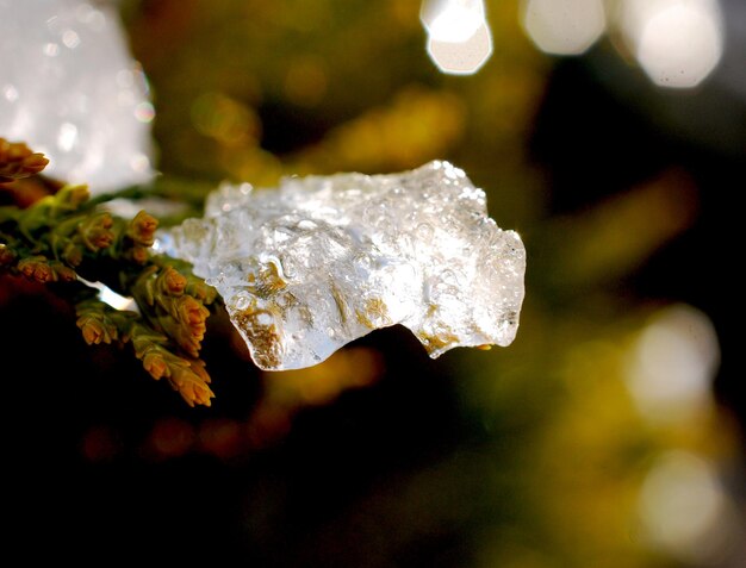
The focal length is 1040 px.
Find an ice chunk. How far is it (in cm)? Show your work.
Position in the image: (356, 262)
Endpoints: (167, 248), (524, 266)
Size in the image = sqrt((524 - 167)**2 + (266 - 248)**2) = 357 px
Real size ~ 3.7 cm
Depth = focal length * real size / size in the image = 1040 * 3.7 / 357 = 10.8 cm
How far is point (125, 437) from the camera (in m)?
0.141
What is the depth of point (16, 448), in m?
0.133
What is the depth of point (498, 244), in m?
0.107
